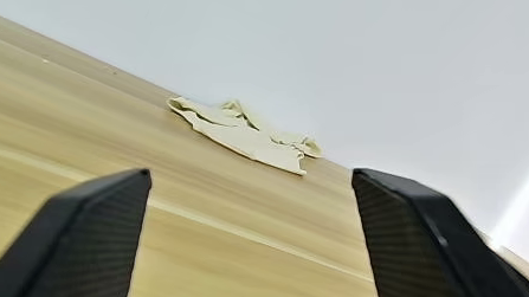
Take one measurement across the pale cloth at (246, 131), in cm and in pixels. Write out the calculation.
Actual span ≈ 22.1 cm
Edge pixels: (179, 97), (301, 159)
Span in the image = sqrt((301 - 179)^2 + (159 - 97)^2) = 137 px
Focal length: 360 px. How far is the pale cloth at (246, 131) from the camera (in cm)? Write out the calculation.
Depth = focal length * actual span / span in the image = 360 * 22.1 / 137 = 58.1 cm
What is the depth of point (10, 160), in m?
0.25
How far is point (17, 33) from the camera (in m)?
0.51
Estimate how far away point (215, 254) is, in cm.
26.3
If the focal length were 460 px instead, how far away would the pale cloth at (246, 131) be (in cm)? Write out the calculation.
Depth = focal length * actual span / span in the image = 460 * 22.1 / 137 = 74.2 cm
